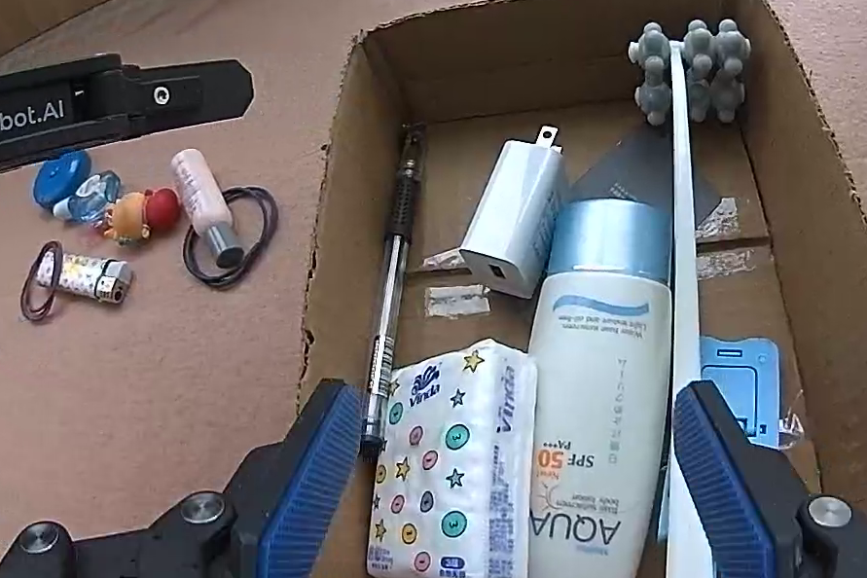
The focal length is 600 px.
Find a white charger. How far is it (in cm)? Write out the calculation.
Pixel: (516, 216)
Edges: (484, 192), (553, 220)
Size in pixels = √((553 - 484)² + (220 - 192)²) = 74 px
Actual size ≈ 2.6 cm
Distance from the camera = focal length × actual size / size in pixels = 600 × 2.6 / 74 = 21.1 cm
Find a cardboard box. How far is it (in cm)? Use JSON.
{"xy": [337, 193], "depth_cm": 20.2}
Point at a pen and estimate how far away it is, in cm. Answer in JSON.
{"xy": [389, 298], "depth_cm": 21.7}
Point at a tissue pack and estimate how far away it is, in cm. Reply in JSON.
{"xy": [452, 475], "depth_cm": 15.4}
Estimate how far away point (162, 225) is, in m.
0.278
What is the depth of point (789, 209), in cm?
20.7
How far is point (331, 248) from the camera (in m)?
0.193
